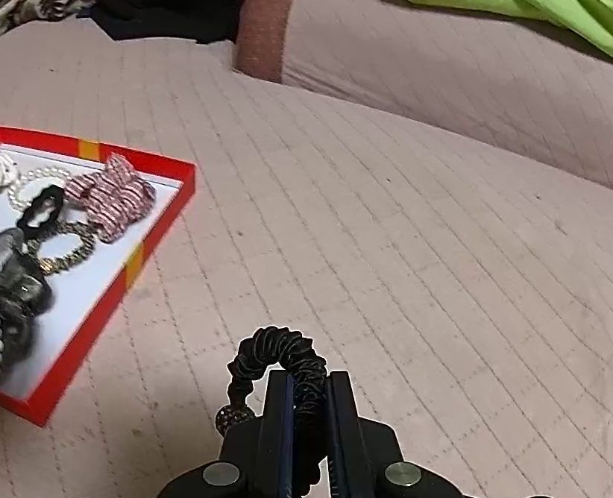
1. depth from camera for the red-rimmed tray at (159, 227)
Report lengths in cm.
Close to 35.8 cm.
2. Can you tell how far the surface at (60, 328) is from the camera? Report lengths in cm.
That's 28.2 cm.
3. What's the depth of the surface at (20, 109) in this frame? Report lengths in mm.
515 mm from the camera.
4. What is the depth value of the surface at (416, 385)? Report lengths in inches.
About 11.9 in from the camera.
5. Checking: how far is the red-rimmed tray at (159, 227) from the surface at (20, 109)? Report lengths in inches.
Best guess: 14.1 in.
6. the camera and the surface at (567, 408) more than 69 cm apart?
No
